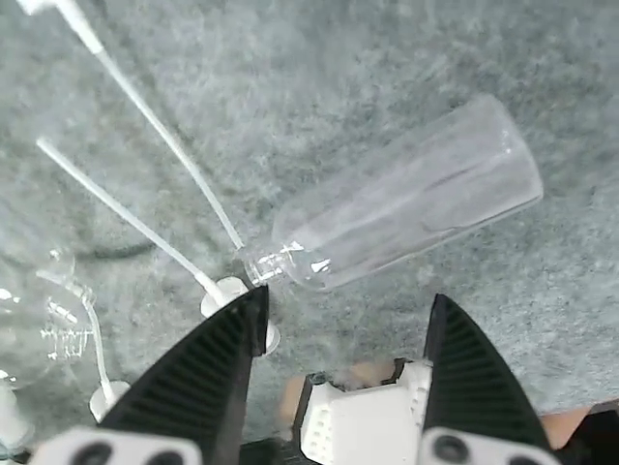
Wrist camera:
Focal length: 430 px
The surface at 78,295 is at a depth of 22.0 cm.
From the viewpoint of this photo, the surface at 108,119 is 17.4 cm away.
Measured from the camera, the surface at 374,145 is 17.8 cm away.
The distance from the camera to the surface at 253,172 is 18.6 cm.
